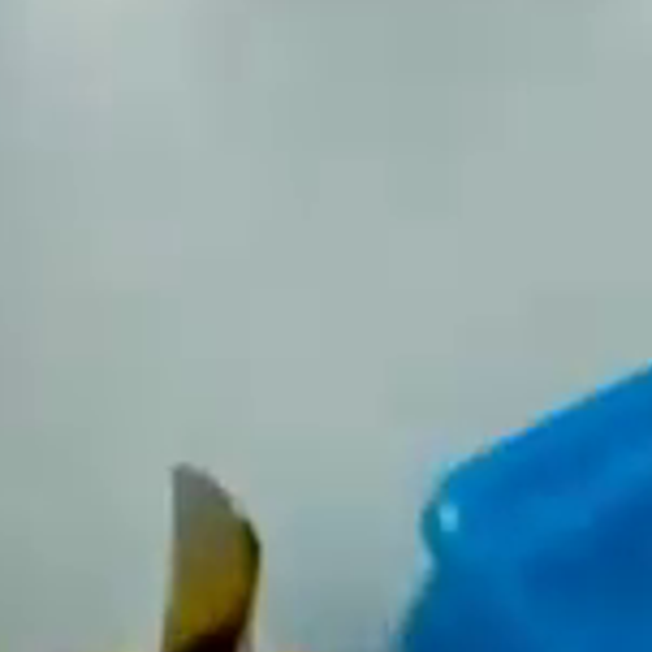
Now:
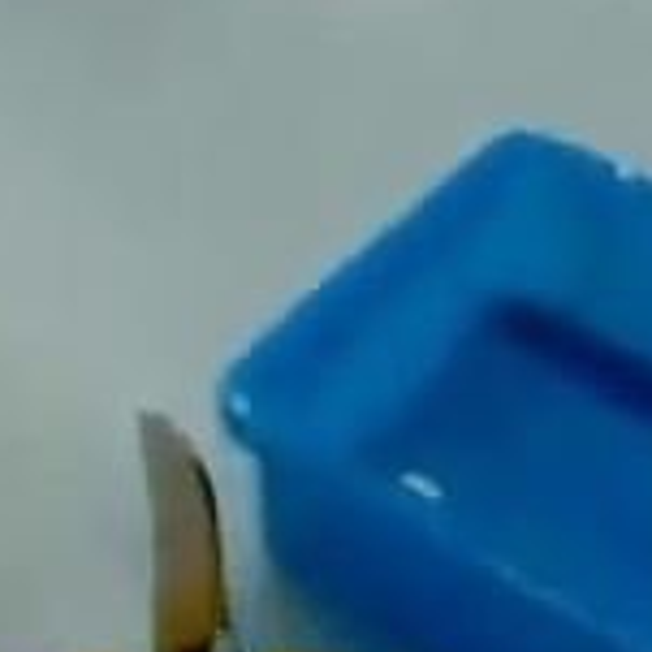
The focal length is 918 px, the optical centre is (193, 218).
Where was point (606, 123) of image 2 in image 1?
out of view
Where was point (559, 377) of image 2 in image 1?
out of view
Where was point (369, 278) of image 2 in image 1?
[610, 408]
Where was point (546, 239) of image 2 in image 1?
out of view
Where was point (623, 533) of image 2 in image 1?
out of view
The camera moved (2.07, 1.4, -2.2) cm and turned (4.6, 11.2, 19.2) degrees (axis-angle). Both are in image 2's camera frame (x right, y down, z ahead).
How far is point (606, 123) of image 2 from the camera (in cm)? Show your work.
Same point in image 1: out of view, so can't triangulate
Estimated depth ≈ 33.2 cm
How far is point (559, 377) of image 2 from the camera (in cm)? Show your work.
Same point in image 1: out of view, so can't triangulate
Estimated depth ≈ 22.8 cm
